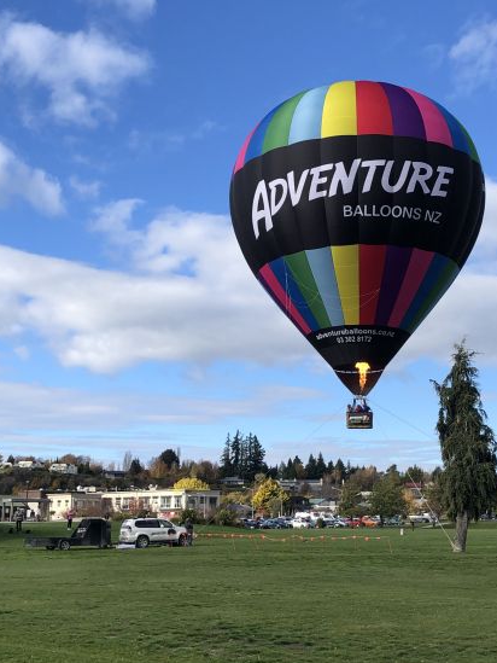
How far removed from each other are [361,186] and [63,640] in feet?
50.6

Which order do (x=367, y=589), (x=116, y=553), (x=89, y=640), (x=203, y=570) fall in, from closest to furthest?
(x=89, y=640) → (x=367, y=589) → (x=203, y=570) → (x=116, y=553)

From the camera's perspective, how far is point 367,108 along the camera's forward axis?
25.8 m

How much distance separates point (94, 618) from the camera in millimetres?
17918

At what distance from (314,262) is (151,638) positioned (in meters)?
13.4

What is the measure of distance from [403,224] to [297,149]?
402 cm

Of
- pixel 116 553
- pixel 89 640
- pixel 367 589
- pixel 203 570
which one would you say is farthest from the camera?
pixel 116 553

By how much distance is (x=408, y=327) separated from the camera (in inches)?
1055

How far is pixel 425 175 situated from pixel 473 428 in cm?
2286

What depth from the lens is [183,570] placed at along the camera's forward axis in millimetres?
30169

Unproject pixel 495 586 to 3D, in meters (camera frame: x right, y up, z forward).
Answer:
(7.73, -7.97, 25.98)

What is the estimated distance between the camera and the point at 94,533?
147 ft

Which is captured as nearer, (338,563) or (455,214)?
(455,214)

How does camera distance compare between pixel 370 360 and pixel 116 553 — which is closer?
pixel 370 360

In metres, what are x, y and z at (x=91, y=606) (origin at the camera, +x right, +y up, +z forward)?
(-3.74, -6.53, 19.86)

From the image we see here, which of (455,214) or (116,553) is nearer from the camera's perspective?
(455,214)

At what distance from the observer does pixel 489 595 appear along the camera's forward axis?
2327 cm

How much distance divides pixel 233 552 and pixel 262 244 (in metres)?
19.6

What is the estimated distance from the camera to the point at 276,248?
26450 millimetres

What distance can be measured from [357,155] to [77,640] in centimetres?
1601

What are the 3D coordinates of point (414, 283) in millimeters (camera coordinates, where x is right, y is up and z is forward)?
(5173, 1506, 26082)

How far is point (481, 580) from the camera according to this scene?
2800 centimetres

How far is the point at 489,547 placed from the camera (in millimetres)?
48076
